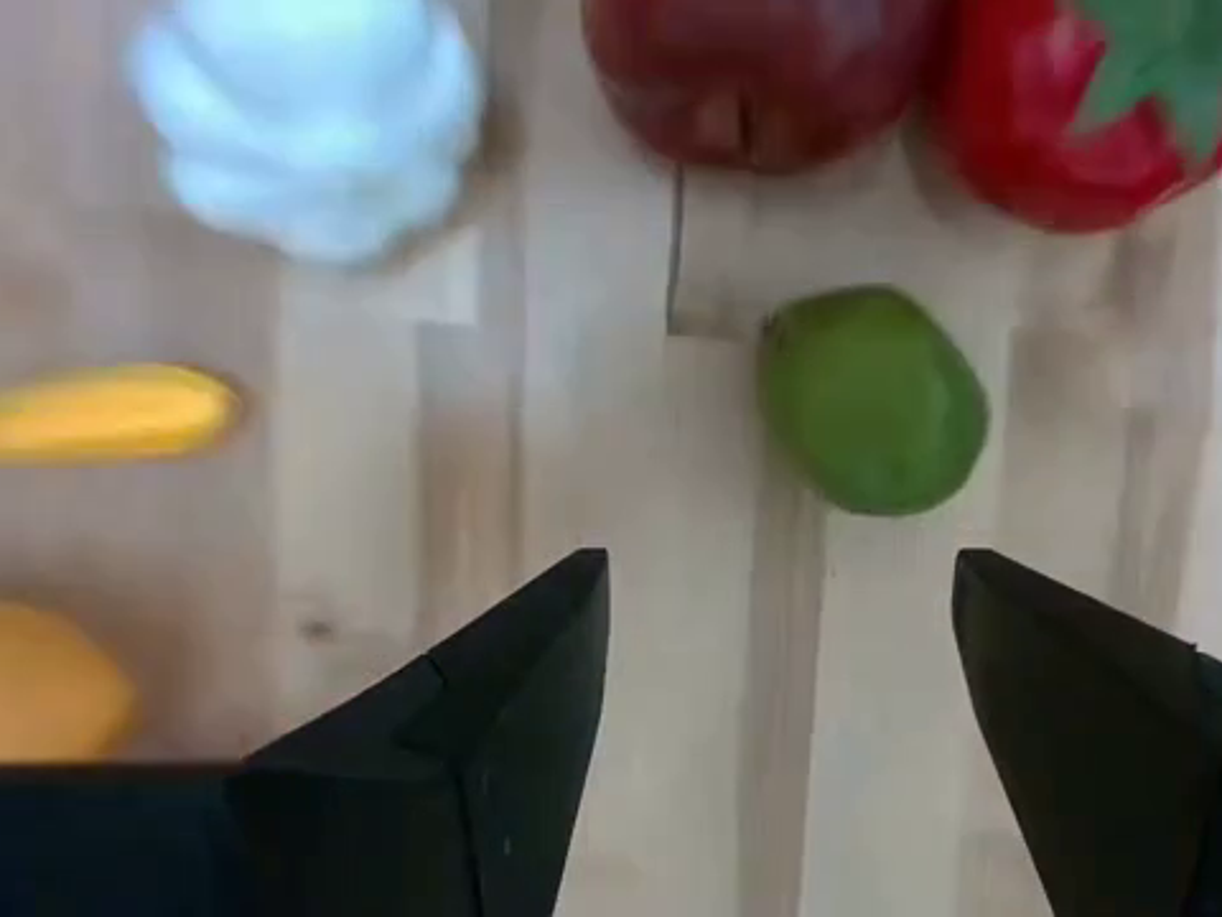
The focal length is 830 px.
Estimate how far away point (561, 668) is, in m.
0.08
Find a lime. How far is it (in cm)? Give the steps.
Position in the image: (874, 401)
Edge pixels: (803, 298), (940, 504)
Size in the image = √((940 - 803)² + (504 - 298)²) = 247 px
Real size ≈ 5.2 cm
Depth = focal length · real size / size in the image = 830 · 5.2 / 247 = 17.5 cm
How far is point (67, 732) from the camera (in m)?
0.16
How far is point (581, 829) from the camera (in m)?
0.21
